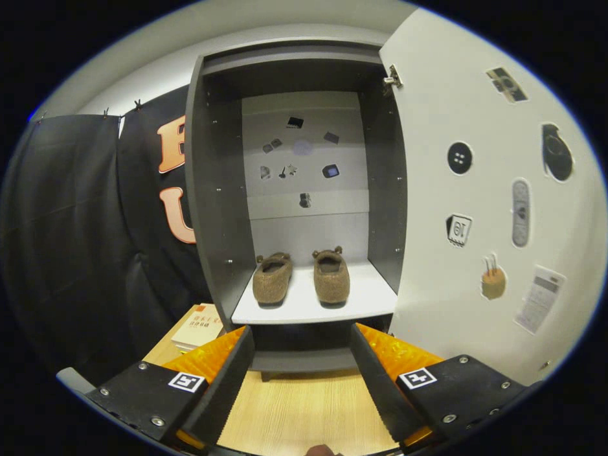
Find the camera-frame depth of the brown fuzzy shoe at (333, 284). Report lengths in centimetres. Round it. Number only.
38
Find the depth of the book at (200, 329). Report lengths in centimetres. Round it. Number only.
56
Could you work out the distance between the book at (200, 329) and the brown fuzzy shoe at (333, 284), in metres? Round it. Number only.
0.47
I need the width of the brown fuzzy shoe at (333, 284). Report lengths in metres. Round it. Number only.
0.07
